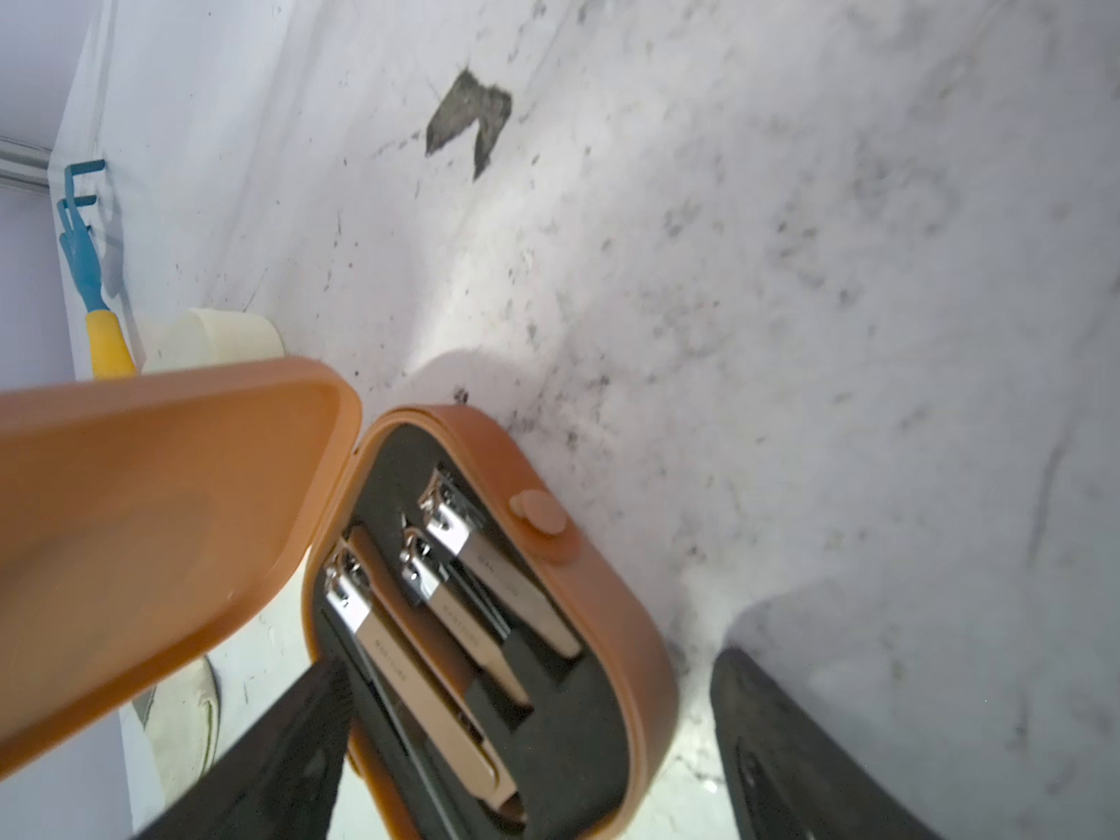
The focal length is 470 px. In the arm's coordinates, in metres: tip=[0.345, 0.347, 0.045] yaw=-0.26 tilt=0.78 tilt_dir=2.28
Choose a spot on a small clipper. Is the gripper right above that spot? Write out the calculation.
Small clipper: pixel (451, 520)
Where the gripper would land: (550, 664)
Gap right in the image ≈ -0.025 m
Gap up in the image ≈ 0.027 m
Image right, in the arm's axes = (cos(yaw), sin(yaw)) = (cos(-0.26), sin(-0.26)) = (0.966, -0.257)
Image up, in the arm's axes = (-sin(yaw), cos(yaw)) = (0.257, 0.966)
Move = gap right * image right + gap up * image up = -0.025 * (0.966, -0.257) + 0.027 * (0.257, 0.966) = (-0.017, 0.033) m
Goal = tip + move = (0.345, 0.347) + (-0.017, 0.033) = (0.328, 0.380) m
Distance to move = sqrt((-0.017)^2 + 0.033^2) = 0.037 m
Lined up (within 0.02 m)? 0.037 >= 0.02, so no
